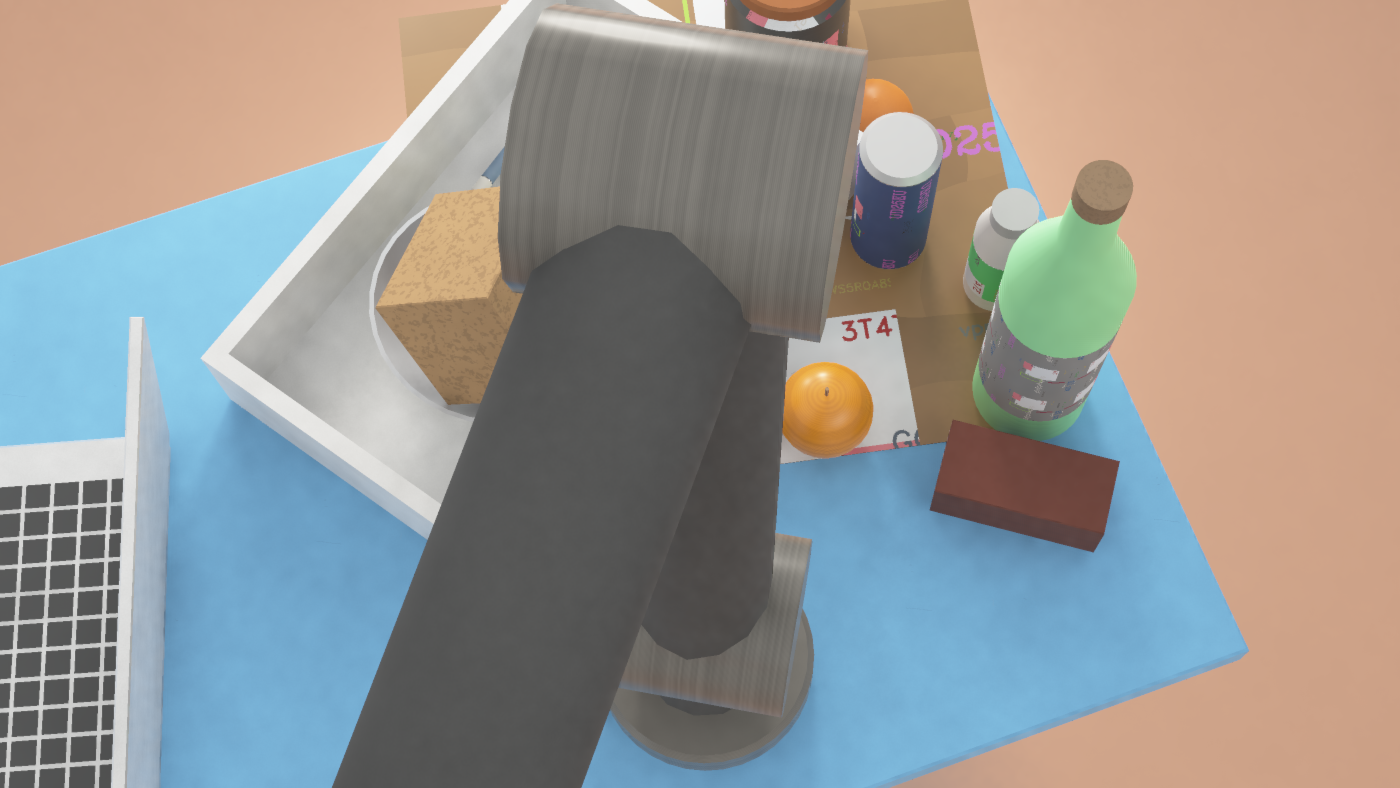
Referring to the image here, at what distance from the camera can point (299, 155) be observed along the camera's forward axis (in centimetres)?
231.4

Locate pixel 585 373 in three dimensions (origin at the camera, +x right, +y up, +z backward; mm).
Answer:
(-38, 7, -635)

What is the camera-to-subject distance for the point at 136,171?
2312 mm

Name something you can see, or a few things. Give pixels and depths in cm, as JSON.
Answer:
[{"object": "can", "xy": [895, 189], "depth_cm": 121.0}, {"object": "box", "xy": [1025, 486], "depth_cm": 122.5}]

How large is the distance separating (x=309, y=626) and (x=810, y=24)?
1.711ft

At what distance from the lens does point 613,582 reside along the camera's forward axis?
0.635 metres

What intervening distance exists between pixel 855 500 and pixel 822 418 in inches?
2.81

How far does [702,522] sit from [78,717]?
543 mm

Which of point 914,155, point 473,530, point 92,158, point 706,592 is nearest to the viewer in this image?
point 473,530

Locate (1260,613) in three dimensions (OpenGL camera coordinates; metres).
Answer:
(0.609, -0.238, -2.083)

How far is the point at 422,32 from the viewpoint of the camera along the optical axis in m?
1.405

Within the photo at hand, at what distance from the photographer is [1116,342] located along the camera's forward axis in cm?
219.9

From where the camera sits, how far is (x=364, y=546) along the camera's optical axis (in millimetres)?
1268

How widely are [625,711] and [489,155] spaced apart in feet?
1.375

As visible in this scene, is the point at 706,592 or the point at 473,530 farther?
the point at 706,592

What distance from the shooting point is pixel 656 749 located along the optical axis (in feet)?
3.882

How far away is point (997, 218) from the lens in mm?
1214
